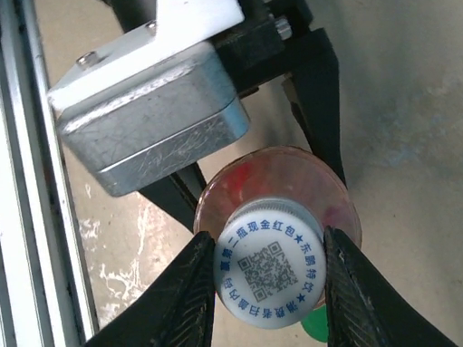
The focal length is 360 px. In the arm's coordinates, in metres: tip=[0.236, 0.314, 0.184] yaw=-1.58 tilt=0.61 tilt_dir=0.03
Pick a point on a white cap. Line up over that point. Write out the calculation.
White cap: pixel (269, 261)
Going straight down, the gripper lands at: (270, 248)
Offset right in the image ≈ 0.000 m
Offset up in the image ≈ -0.001 m
Image right, in the arm's axes = (cos(yaw), sin(yaw)) = (cos(-1.58), sin(-1.58)) = (-0.009, -1.000)
Image up, in the arm's axes = (-sin(yaw), cos(yaw)) = (1.000, -0.009)
Move = offset right × image right + offset up × image up = 0.000 × (-0.009, -1.000) + (-0.001) × (1.000, -0.009) = (-0.001, 0.000) m
Goal = tip + move = (0.236, 0.314) + (-0.001, 0.000) = (0.235, 0.314) m
Length of the move = √((-0.001)² + 0.000²) = 0.001 m
Lined up already (within 0.02 m)? 0.001 < 0.02, so yes
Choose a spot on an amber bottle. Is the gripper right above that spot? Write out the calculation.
Amber bottle: pixel (247, 184)
Going straight down, the gripper lands at: (270, 248)
Offset right in the image ≈ -0.009 m
Offset up in the image ≈ 0.017 m
Image right, in the arm's axes = (cos(yaw), sin(yaw)) = (cos(-1.58), sin(-1.58)) = (-0.009, -1.000)
Image up, in the arm's axes = (-sin(yaw), cos(yaw)) = (1.000, -0.009)
Move = offset right × image right + offset up × image up = -0.009 × (-0.009, -1.000) + 0.017 × (1.000, -0.009) = (0.017, 0.009) m
Goal = tip + move = (0.236, 0.314) + (0.017, 0.009) = (0.253, 0.323) m
Length of the move = √(0.017² + 0.009²) = 0.019 m
Lined up (within 0.02 m)? 0.019 < 0.02, so yes
